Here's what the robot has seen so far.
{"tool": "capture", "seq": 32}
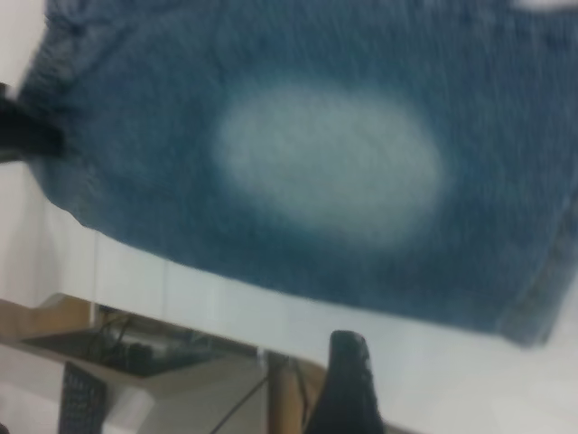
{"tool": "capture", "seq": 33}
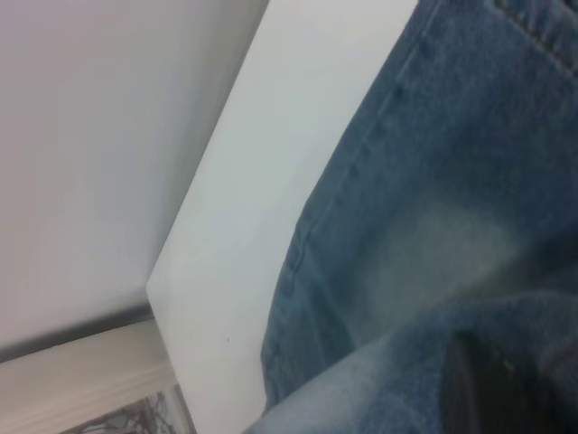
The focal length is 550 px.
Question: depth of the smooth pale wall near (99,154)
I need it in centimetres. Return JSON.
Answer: {"estimate_cm": 53.1}

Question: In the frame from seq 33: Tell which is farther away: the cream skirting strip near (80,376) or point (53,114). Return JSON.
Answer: {"estimate": "cream skirting strip near (80,376)"}

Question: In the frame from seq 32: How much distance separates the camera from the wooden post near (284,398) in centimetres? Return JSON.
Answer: {"estimate_cm": 130.1}

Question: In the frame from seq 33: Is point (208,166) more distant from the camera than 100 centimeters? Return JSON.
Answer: {"estimate": false}

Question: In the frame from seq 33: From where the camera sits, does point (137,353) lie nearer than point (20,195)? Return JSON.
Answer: {"estimate": false}

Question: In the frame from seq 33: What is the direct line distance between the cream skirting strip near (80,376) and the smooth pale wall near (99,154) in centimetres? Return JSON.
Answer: {"estimate_cm": 58.0}

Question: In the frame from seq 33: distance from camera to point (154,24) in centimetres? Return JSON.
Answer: {"estimate_cm": 40.9}

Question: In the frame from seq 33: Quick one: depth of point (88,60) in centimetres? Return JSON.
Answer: {"estimate_cm": 41.3}

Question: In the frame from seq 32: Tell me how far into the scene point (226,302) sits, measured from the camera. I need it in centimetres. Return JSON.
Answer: {"estimate_cm": 41.9}

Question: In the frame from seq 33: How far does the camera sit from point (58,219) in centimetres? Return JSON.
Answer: {"estimate_cm": 61.4}

